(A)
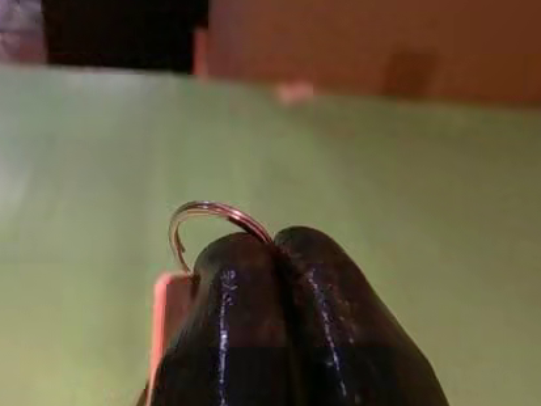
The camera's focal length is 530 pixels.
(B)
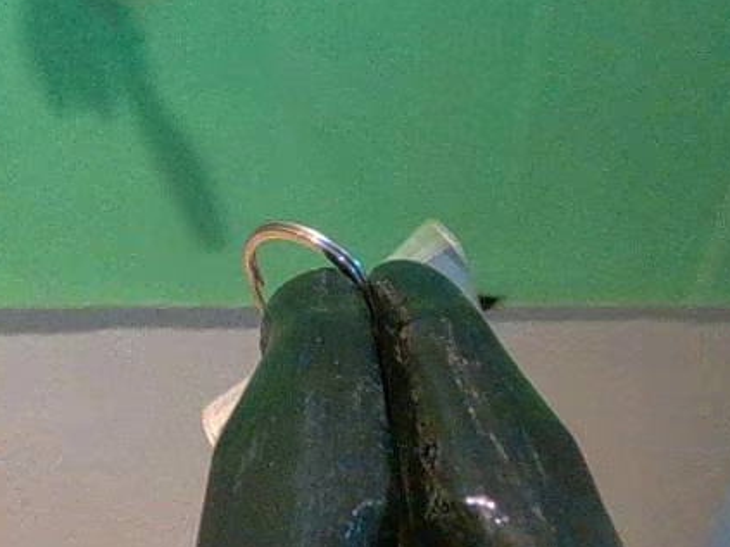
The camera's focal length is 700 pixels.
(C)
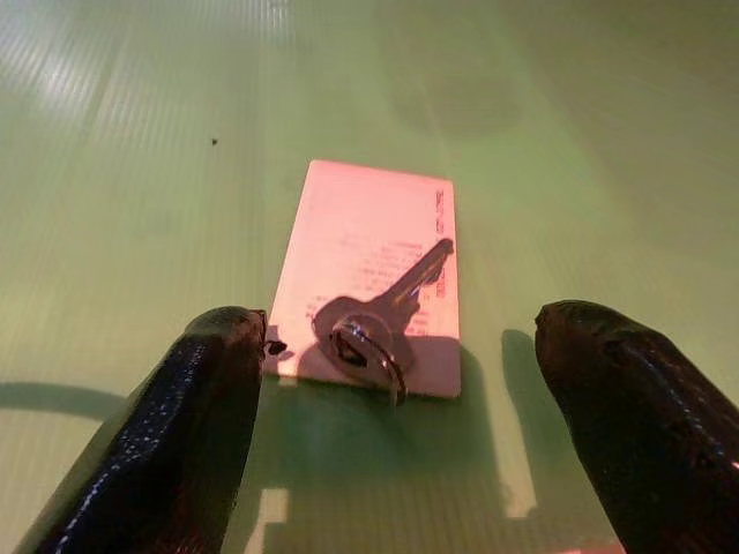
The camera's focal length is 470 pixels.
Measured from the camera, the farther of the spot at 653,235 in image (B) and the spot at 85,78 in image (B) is the spot at 653,235 in image (B).
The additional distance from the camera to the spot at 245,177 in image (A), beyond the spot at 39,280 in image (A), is 10.4 cm.
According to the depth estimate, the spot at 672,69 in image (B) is 33.3 cm from the camera.
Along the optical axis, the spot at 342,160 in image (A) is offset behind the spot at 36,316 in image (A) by 16.4 cm.
